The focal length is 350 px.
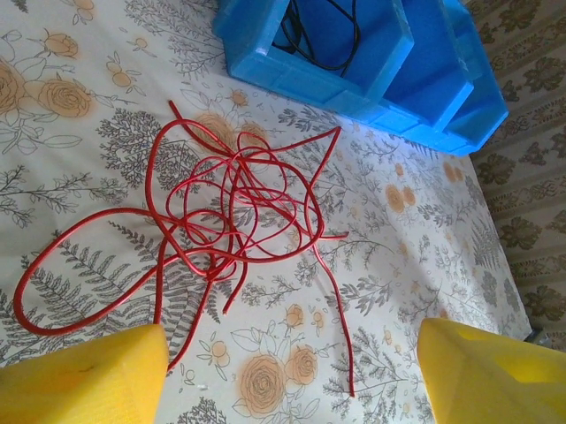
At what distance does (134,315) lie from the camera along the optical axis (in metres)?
0.202

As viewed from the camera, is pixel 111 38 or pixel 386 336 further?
pixel 386 336

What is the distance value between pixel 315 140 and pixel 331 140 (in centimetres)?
2.9

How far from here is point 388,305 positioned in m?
0.366

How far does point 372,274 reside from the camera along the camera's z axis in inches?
14.40

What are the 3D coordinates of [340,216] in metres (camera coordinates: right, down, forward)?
(0.056, 0.004, 0.359)

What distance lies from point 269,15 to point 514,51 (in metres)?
0.678

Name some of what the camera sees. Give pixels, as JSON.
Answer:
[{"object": "red cable", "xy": [248, 204]}]

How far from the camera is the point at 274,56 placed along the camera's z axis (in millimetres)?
276

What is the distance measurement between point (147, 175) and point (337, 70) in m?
0.256

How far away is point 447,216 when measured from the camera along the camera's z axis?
21.11 inches

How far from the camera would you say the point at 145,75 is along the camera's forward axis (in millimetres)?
258

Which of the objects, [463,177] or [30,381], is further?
[463,177]

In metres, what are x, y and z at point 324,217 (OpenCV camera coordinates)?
(0.038, 0.005, 0.342)

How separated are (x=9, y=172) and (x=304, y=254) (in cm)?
21.6

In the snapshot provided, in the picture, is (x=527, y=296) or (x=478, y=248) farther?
(x=527, y=296)

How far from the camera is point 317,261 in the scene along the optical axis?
12.48 inches

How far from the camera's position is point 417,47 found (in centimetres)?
48.0
